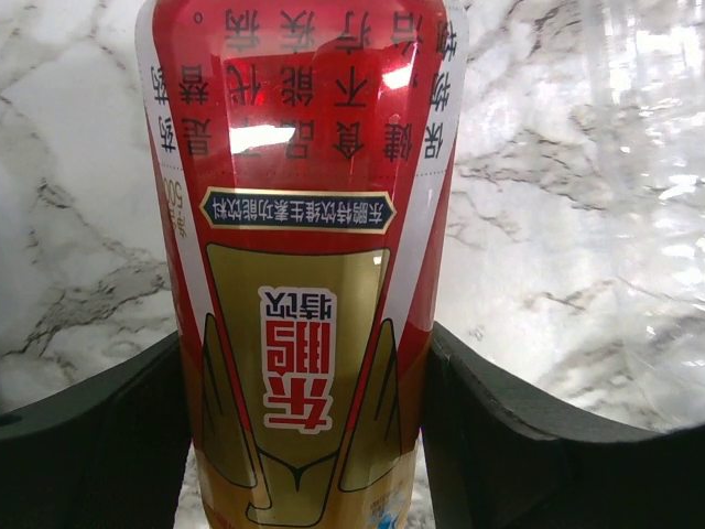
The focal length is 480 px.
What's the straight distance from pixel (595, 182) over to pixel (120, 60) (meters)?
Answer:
0.170 meters.
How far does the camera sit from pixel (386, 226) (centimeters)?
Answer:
9.4 centimeters.
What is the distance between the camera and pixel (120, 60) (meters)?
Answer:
0.159 meters.
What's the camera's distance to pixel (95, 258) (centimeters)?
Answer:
17.9 centimeters.
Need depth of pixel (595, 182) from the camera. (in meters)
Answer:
0.171 meters.
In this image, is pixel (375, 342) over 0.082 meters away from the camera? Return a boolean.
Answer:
True
